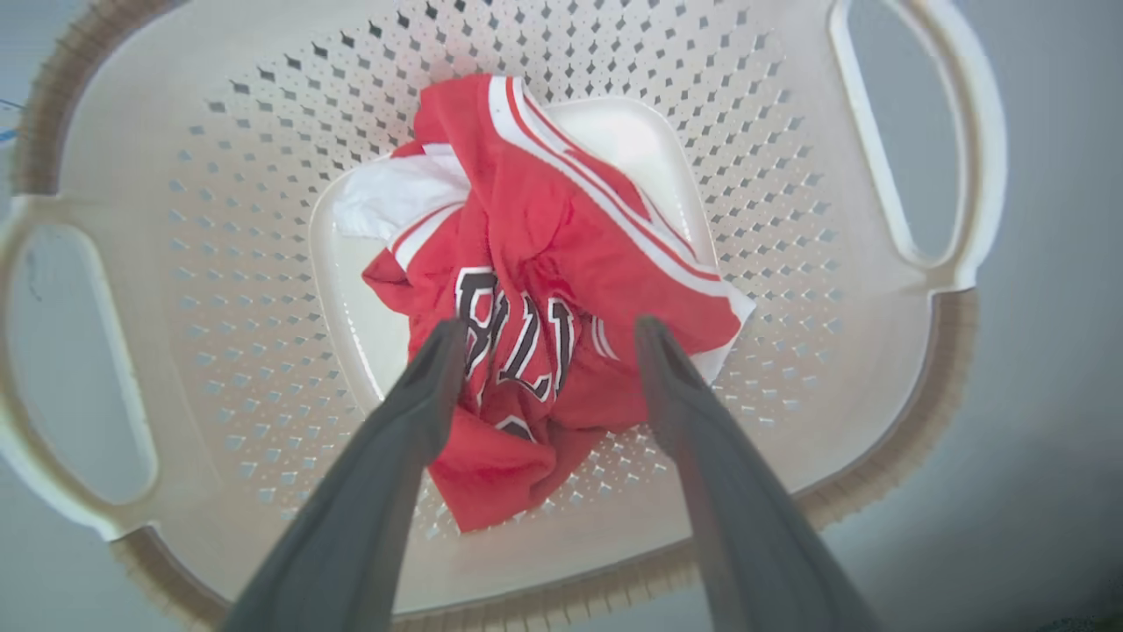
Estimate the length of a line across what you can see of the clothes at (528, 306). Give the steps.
Physical span ≈ 20.0 cm
Edges: (410, 141), (618, 432)
Span in pixels = √((618 − 410)² + (432 − 141)²) = 358 px
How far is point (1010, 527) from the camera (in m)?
0.30
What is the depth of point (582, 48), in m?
0.23
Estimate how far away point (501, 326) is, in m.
0.18
